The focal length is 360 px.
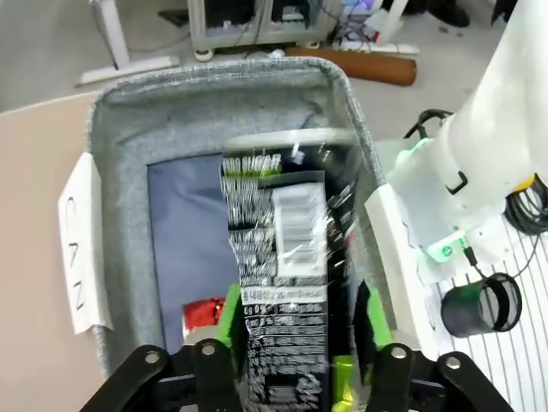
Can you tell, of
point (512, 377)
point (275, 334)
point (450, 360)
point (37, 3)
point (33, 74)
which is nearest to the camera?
point (450, 360)

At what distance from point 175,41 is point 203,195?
1.475 metres

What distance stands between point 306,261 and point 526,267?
61.0 centimetres

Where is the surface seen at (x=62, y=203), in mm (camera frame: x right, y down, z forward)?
(-192, -4, 289)

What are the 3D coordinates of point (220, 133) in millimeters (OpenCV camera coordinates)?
(-54, -74, 358)

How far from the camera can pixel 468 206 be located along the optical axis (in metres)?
0.388

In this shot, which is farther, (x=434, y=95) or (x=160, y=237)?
(x=434, y=95)

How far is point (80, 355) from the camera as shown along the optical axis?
284 millimetres

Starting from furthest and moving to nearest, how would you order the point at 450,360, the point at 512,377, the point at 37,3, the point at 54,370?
the point at 37,3
the point at 512,377
the point at 54,370
the point at 450,360

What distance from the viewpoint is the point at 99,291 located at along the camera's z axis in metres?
0.220

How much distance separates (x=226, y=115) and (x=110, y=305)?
20.6 centimetres

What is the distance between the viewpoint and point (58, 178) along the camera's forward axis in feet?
1.137

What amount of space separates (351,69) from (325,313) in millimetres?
1569

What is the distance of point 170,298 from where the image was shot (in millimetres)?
311

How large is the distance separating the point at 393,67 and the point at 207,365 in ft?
5.523

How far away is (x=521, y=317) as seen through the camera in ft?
1.613

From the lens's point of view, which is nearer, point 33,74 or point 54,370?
point 54,370

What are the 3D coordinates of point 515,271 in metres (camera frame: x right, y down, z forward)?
(0.420, 0.110, 0.523)

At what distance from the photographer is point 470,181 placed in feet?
1.169

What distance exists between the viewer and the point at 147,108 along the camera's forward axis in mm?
309

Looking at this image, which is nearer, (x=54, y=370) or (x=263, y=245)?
(x=263, y=245)

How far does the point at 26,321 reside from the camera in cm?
28.7

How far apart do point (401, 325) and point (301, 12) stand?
5.004 ft
